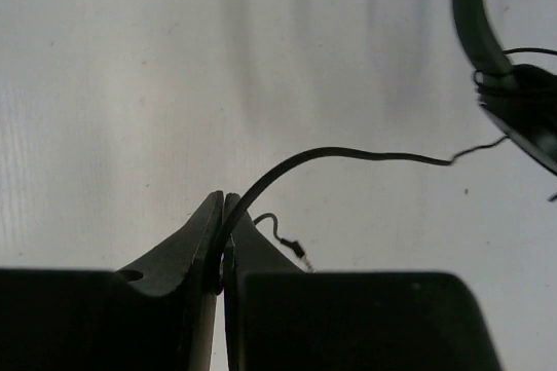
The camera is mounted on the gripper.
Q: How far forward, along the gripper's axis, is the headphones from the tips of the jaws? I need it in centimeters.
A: Approximately 7.9 centimeters.
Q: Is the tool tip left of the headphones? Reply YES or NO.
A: YES.
